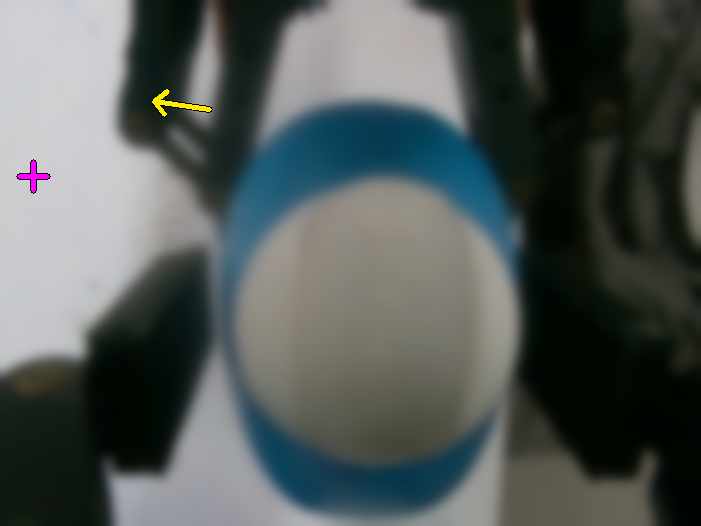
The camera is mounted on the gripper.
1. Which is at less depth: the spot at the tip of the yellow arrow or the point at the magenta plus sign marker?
The nearer one is the spot at the tip of the yellow arrow.
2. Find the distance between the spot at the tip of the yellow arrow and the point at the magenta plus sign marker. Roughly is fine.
roughly 287 millimetres
